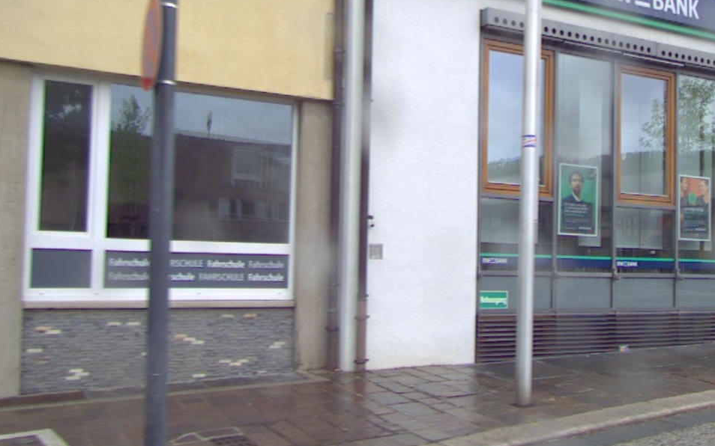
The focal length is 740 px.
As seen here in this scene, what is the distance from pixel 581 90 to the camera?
977 cm

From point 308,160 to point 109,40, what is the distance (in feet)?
7.42

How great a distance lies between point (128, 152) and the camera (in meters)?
13.5

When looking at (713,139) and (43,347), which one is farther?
(713,139)

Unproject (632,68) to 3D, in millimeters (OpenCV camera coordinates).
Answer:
(3653, -1979, 9611)

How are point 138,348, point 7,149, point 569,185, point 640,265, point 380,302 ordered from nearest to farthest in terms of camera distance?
point 7,149
point 138,348
point 380,302
point 569,185
point 640,265

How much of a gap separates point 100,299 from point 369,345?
2.74 metres

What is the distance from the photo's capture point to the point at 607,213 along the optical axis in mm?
9342

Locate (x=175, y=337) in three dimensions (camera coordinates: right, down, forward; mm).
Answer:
(-1815, 1104, 7478)

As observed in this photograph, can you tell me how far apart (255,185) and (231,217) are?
3.68ft

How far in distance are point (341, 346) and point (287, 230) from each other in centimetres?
134

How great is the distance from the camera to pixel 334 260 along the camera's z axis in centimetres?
800

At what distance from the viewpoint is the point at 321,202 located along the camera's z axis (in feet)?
26.4

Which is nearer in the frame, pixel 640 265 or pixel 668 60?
pixel 668 60

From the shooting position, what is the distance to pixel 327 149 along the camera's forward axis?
7.97 metres

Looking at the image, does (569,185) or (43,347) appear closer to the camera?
(43,347)

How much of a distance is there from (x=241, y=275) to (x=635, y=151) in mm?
5766

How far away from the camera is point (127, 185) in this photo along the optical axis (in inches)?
529

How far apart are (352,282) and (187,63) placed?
2.72 metres

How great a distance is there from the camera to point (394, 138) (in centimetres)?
812

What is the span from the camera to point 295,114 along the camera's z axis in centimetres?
798

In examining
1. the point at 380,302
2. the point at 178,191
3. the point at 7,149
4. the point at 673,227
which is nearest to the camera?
the point at 7,149

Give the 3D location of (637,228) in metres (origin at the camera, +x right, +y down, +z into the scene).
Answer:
(3.90, 0.08, 10.07)
